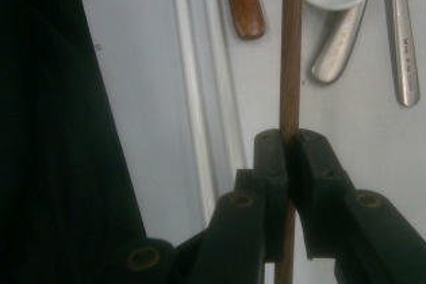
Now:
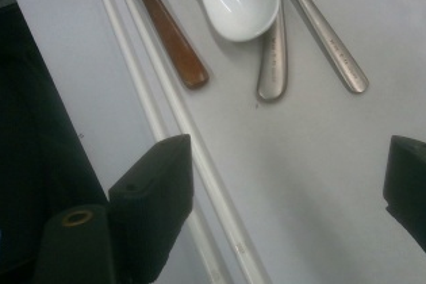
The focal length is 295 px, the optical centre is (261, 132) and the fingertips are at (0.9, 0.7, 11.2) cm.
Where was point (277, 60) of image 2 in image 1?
[344, 41]
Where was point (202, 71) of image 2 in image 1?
[259, 21]
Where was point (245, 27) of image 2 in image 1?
out of view
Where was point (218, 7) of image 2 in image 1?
out of view
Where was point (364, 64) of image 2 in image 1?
[423, 77]
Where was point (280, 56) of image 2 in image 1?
[348, 38]
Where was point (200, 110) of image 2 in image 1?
[244, 65]
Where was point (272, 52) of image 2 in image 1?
[342, 29]
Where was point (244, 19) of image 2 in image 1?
out of view
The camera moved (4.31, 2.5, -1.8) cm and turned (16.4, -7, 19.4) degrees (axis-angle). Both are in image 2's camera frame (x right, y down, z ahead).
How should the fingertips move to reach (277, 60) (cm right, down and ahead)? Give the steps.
In image 1: (344, 41)
Lens distortion: small
Corrected for the turn = (344, 41) rotated by (-16.4, 7, -19.4) degrees = (357, 98)
Parallax in x = 357 - 277 = 80 px
Pixels from centre = 357 - 261 = 96 px
Depth = (focal length * move right - pixels from centre * move ahead) / parallax = (295 * 4.31 - 96 * (-1.8)) / 80 = (1271.45 - (-172.8)) / 80 = 1444.25 / 80 = 18.1 cm
Right of the camera = (x - centre x) * depth / focal length = (277 - 261) * 18.1 / 295 = 1.0 cm
Down from the camera = (y - centre y) * depth / focal length = (60 - 132) * 18.1 / 295 = -4.4 cm
Offset = (right, down, depth) - fingertips = (1.0, -4.4, 18.1) - (0.9, 0.7, 11.2) = (0.1, -5.1, 6.9) cm
Is that point where the fingertips would close? no
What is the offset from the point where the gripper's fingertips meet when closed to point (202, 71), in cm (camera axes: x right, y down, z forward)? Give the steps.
In image 1: (259, 21)
Lens distortion: small
Corrected for the turn = (259, 21) rotated by (-16.4, 7, -19.4) degrees = (273, 109)
Parallax in x = 273 - 202 = 71 px
Pixels from centre = 273 - 261 = 12 px
Depth = (focal length * move right - pixels from centre * move ahead) / parallax = (295 * 4.31 - 12 * (-1.8)) / 71 = (1271.45 - (-21.6)) / 71 = 1293.05 / 71 = 18.2 cm
Right of the camera = (x - centre x) * depth / focal length = (202 - 261) * 18.2 / 295 = -3.6 cm
Down from the camera = (y - centre y) * depth / focal length = (71 - 132) * 18.2 / 295 = -3.8 cm
Offset = (right, down, depth) - fingertips = (-3.6, -3.8, 18.2) - (0.9, 0.7, 11.2) = (-4.5, -4.5, 7.0) cm
Is that point where the fingertips would close? no
